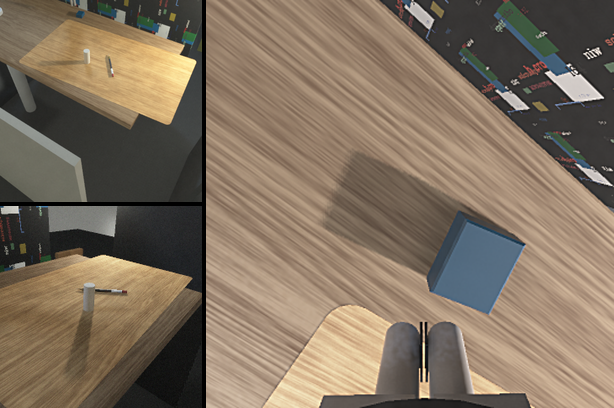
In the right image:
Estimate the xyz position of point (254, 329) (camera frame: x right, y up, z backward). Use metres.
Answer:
(-0.085, -0.068, -0.196)

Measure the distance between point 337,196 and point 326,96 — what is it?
0.049 meters

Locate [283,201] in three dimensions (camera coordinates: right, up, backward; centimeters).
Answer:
(-6.4, 0.2, -18.2)

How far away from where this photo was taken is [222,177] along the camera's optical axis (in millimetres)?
178

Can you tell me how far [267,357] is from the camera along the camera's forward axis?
200mm

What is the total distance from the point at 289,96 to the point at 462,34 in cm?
62.6

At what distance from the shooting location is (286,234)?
0.186 metres

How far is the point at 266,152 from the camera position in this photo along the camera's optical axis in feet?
0.580

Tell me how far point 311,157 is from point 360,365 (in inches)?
4.75

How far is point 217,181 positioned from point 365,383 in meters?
0.138

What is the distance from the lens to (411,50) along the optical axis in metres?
0.171

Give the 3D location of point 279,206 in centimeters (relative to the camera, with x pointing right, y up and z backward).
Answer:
(-6.7, -0.1, -18.3)

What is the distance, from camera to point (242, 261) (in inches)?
7.39

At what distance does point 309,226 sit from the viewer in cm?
18.6

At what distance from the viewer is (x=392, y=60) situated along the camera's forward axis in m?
0.171

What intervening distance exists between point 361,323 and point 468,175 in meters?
0.101

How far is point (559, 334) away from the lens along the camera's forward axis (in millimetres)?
208
